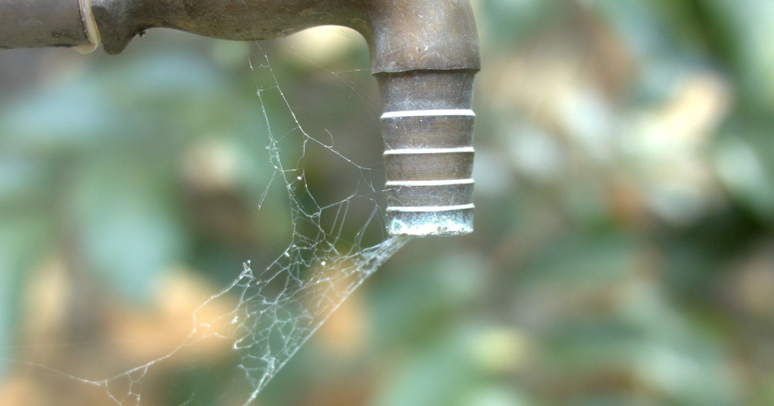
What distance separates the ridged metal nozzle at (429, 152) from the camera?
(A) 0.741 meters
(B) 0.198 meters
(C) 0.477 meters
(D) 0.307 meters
(B) 0.198 meters

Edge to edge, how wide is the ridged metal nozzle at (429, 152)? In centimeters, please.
1.6 centimeters

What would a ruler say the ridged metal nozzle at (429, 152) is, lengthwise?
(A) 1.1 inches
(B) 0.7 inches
(A) 1.1 inches

